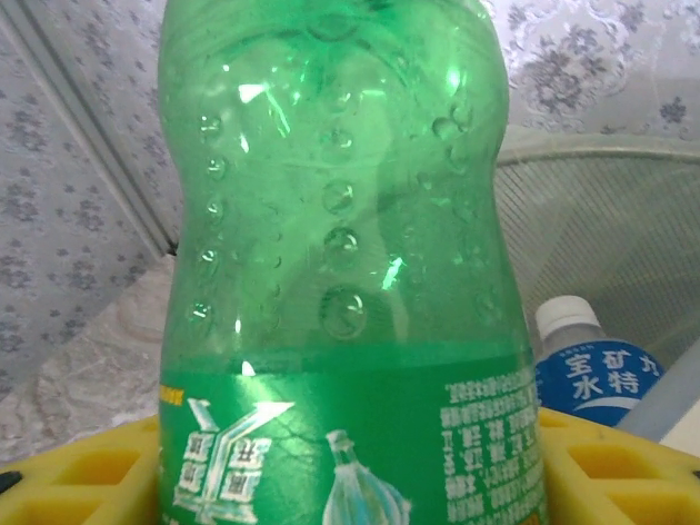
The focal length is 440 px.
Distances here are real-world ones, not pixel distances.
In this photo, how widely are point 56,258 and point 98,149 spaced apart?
0.157 meters

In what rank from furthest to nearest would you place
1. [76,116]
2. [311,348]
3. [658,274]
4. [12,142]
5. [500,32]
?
1. [76,116]
2. [12,142]
3. [500,32]
4. [658,274]
5. [311,348]

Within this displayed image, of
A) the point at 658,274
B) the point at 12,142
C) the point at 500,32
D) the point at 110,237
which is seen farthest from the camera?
the point at 110,237

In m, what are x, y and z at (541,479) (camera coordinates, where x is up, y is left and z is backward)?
(-0.034, -0.030, -0.066)

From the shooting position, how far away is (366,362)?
55 millimetres

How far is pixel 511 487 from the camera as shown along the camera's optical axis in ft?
0.187

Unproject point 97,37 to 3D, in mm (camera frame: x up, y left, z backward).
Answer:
(236, 266, -451)

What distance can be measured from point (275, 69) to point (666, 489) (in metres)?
0.081

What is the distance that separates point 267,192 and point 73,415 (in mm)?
547

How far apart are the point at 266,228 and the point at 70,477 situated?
0.050 meters

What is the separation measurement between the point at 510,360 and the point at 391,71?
4.7 centimetres

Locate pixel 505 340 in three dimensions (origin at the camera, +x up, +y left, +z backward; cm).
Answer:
(-1.2, -2.3, -6.4)

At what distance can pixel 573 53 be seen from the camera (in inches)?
9.28

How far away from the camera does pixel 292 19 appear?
6.6 cm

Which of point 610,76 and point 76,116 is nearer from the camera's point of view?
point 610,76

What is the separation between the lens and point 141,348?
537 mm

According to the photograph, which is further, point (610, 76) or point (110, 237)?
point (110, 237)

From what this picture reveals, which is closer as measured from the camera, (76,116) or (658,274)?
(658,274)

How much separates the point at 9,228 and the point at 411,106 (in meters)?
0.621

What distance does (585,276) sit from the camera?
24.6cm

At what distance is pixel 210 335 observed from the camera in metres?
0.061

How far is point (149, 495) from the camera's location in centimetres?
6.2

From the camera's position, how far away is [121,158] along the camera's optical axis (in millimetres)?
589
